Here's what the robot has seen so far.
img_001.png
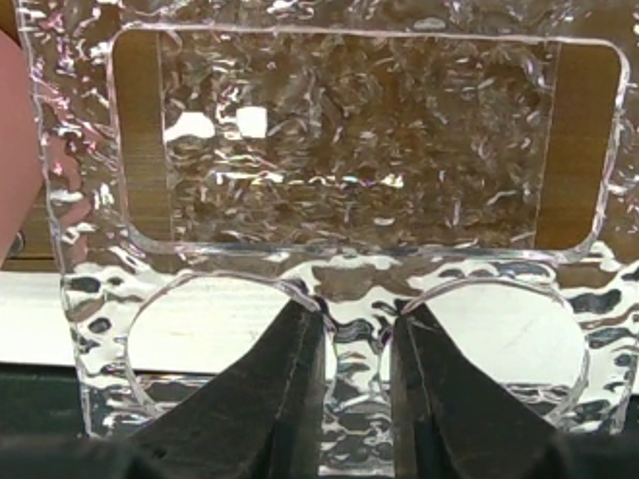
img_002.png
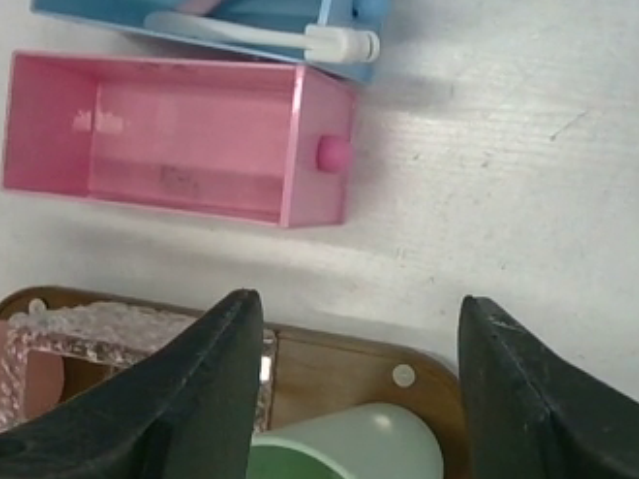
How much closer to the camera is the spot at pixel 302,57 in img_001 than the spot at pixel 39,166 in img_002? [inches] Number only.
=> 12.3
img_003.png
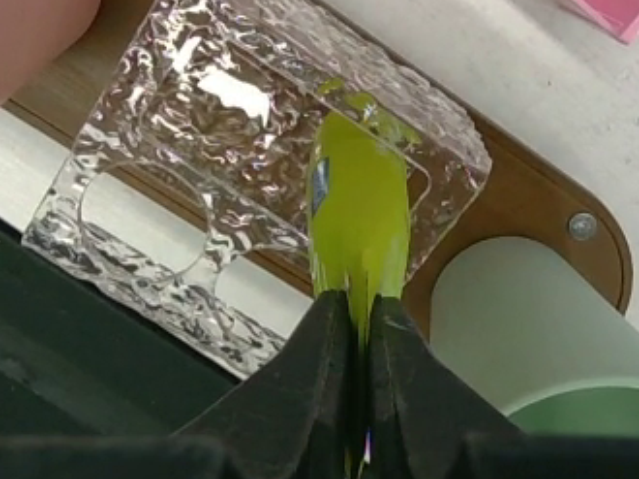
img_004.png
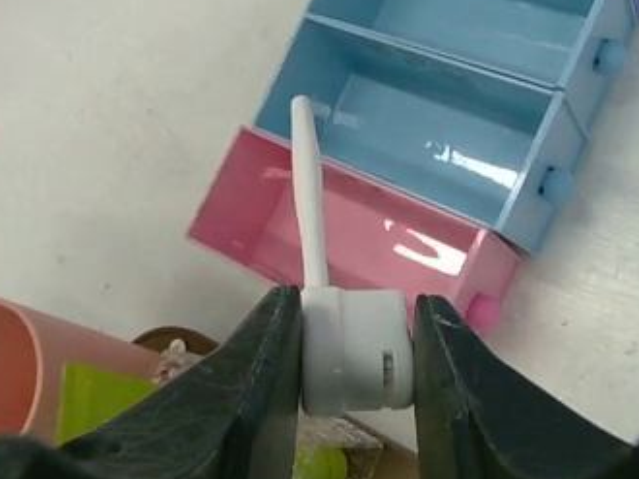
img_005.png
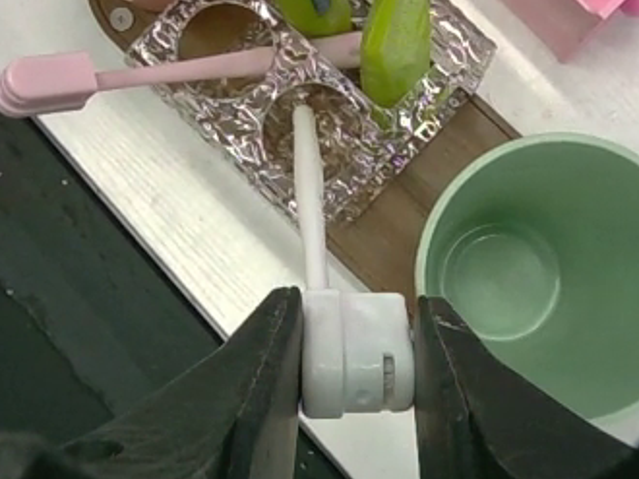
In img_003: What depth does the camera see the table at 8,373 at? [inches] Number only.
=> 14.6
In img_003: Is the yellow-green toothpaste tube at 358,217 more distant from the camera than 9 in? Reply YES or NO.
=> NO.
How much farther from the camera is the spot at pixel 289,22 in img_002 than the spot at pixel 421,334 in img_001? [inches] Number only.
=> 11.8
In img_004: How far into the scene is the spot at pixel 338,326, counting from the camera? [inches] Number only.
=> 5.5
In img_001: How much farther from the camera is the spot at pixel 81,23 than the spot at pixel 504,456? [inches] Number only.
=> 1.5
